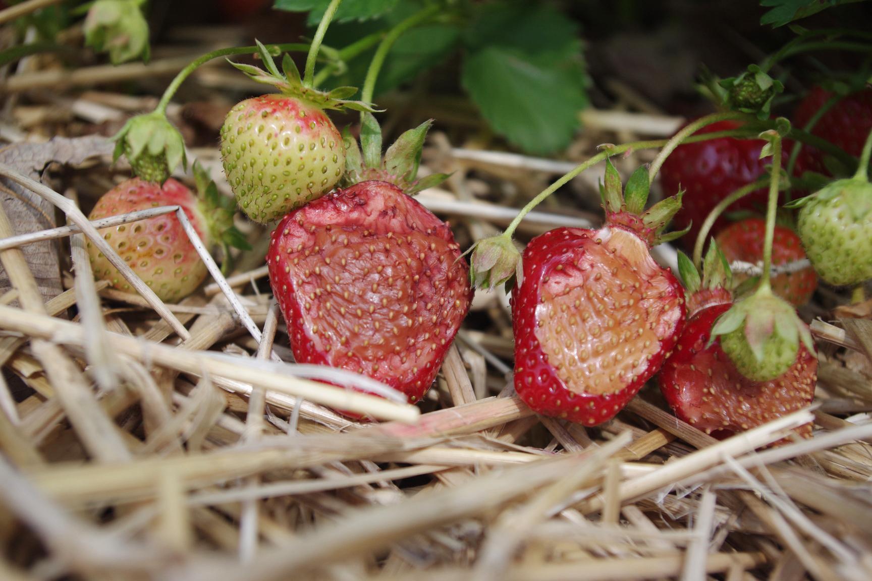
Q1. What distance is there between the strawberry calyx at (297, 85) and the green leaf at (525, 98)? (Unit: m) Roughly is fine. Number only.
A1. 0.08

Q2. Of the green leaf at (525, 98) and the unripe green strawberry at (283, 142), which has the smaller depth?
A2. unripe green strawberry

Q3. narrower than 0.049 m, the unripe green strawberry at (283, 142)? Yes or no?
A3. Yes.

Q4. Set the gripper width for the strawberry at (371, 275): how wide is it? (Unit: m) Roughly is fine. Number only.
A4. 0.03

